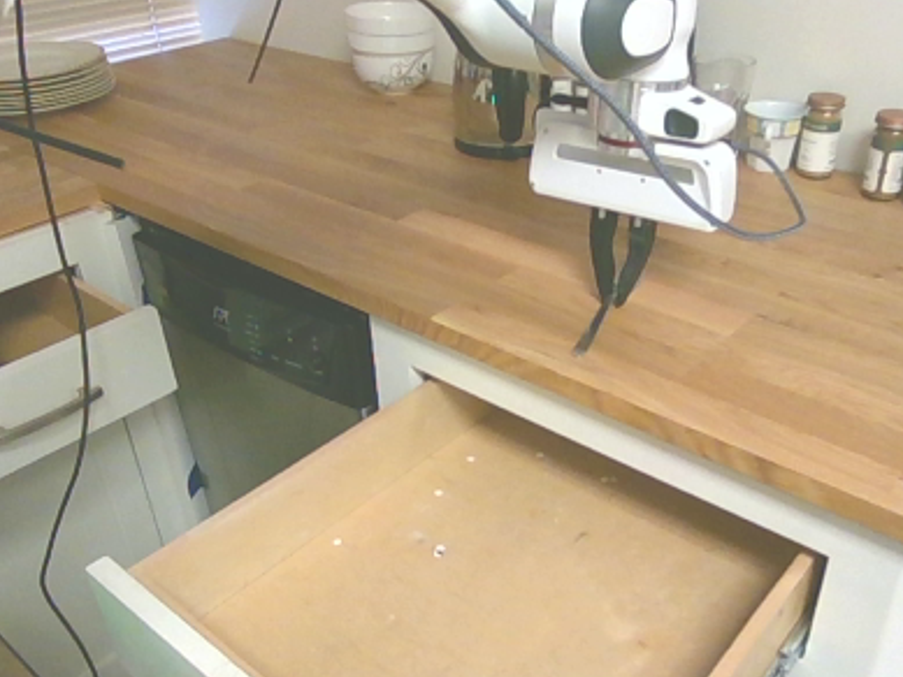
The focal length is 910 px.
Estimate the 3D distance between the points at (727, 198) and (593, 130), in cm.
13.7
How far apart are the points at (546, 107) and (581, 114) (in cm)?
3.8
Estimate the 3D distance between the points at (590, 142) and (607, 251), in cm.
10.5
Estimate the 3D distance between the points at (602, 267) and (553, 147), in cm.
12.4
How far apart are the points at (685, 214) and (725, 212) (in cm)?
3.4
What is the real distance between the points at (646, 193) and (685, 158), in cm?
5.1
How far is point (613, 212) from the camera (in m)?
0.858
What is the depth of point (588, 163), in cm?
84.1
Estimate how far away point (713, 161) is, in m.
0.764
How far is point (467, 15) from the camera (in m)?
0.724
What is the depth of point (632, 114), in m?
0.773
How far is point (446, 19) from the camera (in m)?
0.731
